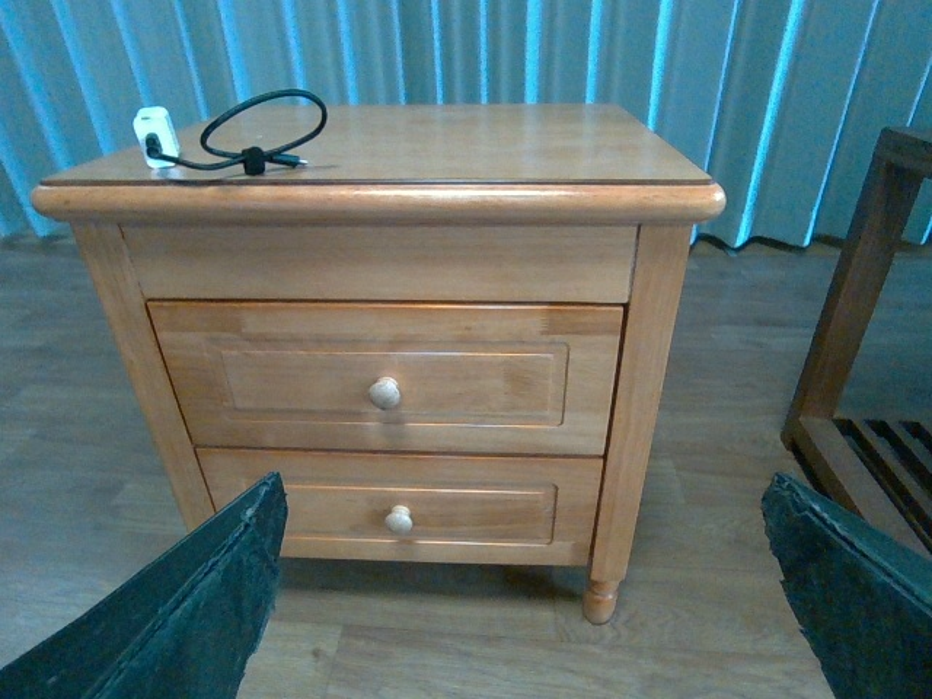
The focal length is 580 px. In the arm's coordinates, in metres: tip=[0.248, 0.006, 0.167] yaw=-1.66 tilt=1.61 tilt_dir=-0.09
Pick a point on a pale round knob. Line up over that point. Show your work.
Pale round knob: at (383, 392)
Where the gripper would land: below the picture
Error right in the picture ≈ -0.080 m
Error up in the picture ≈ 0.315 m
Picture right, in the arm's axes = (cos(yaw), sin(yaw)) = (cos(-1.66), sin(-1.66)) = (-0.089, -0.996)
Picture up, in the arm's axes = (-sin(yaw), cos(yaw)) = (0.996, -0.089)
Move = error right · picture right + error up · picture up = -0.080 · (-0.089, -0.996) + 0.315 · (0.996, -0.089) = (0.321, 0.052) m
Goal = tip + move = (0.248, 0.006) + (0.321, 0.052) = (0.569, 0.058) m
Distance to move = √(0.321² + 0.052²) = 0.325 m
Lined up already (within 0.02 m)? 0.325 ≥ 0.02, so no
